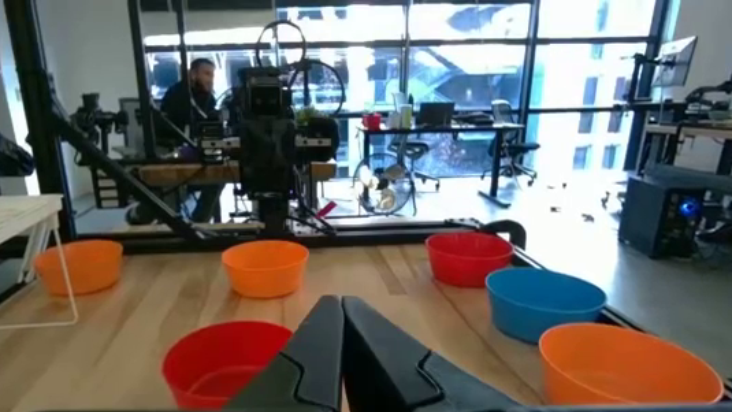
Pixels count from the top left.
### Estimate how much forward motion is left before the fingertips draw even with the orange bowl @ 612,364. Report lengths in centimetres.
23.4

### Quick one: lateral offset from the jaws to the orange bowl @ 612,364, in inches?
10.2 right

